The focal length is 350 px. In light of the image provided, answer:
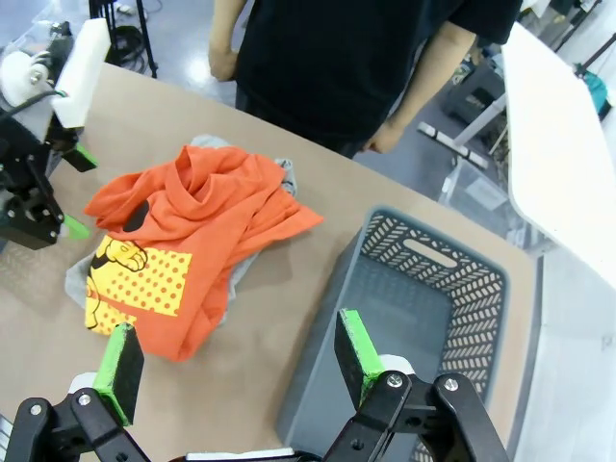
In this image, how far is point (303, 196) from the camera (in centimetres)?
52.8

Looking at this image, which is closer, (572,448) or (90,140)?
(90,140)

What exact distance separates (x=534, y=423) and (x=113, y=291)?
1835 millimetres

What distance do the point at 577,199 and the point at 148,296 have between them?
103.9 cm

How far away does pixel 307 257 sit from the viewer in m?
0.495

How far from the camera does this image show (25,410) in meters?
0.067

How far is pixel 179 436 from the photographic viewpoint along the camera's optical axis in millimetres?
366

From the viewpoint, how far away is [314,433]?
1.326 feet

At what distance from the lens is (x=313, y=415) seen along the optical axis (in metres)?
0.413

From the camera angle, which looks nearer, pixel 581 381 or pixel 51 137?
pixel 51 137

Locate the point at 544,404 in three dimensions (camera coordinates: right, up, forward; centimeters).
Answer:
(116.0, -80.5, 130.0)

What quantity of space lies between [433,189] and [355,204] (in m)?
1.402

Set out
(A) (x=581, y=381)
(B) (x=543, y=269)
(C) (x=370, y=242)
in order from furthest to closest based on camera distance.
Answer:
(B) (x=543, y=269) → (A) (x=581, y=381) → (C) (x=370, y=242)

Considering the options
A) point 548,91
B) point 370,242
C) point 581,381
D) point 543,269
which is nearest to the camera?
point 370,242

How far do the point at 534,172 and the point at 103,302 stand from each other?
93.3 cm

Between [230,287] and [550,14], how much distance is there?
11.200 feet

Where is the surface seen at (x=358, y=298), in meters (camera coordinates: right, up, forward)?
(0.073, -0.083, 0.486)

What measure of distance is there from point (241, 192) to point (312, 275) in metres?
0.156

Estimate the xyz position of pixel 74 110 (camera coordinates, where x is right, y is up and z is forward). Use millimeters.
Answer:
(-127, 71, 154)

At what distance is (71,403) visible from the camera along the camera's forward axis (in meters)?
0.075

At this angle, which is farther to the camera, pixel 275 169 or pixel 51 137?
pixel 275 169

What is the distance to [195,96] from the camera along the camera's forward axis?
55.0cm

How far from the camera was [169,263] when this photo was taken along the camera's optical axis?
0.369 meters
